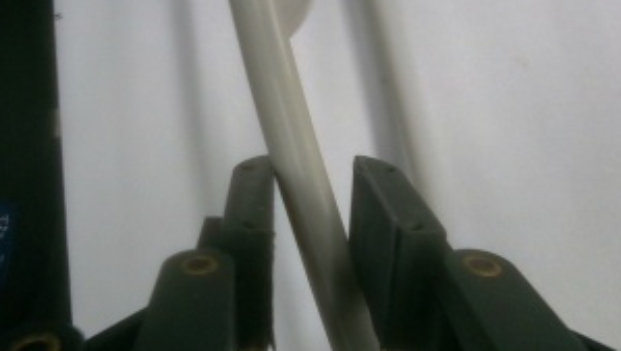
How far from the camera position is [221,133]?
0.19 meters

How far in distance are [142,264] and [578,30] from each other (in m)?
0.20

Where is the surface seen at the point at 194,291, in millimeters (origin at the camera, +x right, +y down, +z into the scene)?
(-17, 17, 64)

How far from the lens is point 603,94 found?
19.3 centimetres

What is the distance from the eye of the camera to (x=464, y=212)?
18.5 centimetres

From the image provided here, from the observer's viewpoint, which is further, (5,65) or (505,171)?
(5,65)

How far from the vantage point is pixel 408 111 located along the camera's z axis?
19.0 centimetres

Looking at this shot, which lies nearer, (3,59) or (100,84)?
(100,84)

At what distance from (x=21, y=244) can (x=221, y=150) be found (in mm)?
143

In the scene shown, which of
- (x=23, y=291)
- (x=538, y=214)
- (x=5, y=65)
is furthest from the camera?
(x=23, y=291)

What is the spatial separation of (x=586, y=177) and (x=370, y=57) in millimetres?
98

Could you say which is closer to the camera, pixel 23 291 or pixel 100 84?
pixel 100 84

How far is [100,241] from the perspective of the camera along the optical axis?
18.0 centimetres

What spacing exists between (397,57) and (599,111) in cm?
8.4

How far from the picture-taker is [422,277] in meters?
0.08

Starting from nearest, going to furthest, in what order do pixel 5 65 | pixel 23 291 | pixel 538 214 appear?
pixel 538 214
pixel 5 65
pixel 23 291

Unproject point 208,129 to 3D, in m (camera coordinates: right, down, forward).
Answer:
(-0.043, -0.019, 0.187)

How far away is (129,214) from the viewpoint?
18.1cm

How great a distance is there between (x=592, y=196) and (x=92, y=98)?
20.9 cm

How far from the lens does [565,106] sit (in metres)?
0.19

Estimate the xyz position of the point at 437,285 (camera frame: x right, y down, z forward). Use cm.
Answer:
(2.1, 1.8, 7.7)

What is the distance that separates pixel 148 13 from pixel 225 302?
6.66 inches

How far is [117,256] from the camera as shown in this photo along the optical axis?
0.18 meters
